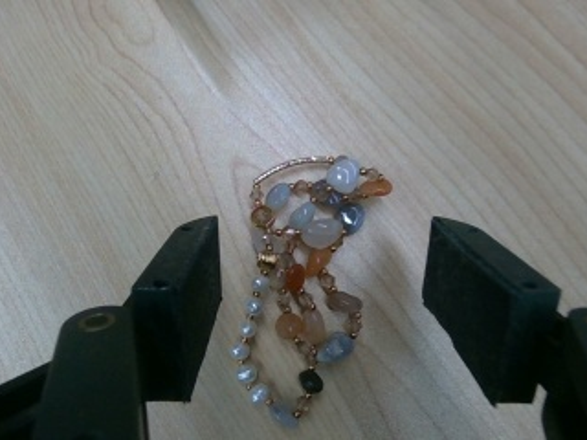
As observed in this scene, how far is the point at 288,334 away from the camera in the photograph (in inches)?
4.55

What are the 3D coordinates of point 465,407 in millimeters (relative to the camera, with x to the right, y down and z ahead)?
(51, 56, 118)

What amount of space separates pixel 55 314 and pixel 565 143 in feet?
0.56

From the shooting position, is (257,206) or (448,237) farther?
(257,206)

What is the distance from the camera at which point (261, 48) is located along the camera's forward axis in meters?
0.14

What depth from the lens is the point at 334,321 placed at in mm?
119

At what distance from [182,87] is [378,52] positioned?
0.07 meters

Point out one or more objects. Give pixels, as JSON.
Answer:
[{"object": "beaded bracelet", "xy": [310, 275]}]

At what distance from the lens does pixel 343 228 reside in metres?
0.12

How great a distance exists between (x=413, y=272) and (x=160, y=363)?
0.08 meters

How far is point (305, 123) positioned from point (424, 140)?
0.04 metres

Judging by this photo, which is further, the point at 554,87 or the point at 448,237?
the point at 554,87

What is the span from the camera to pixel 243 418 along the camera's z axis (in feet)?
0.38

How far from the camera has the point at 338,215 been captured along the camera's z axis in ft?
0.40

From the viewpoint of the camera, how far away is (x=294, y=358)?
0.385 feet

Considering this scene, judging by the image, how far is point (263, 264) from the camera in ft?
0.39

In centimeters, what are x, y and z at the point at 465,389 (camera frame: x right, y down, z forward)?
(5.1, 5.1, 11.9)
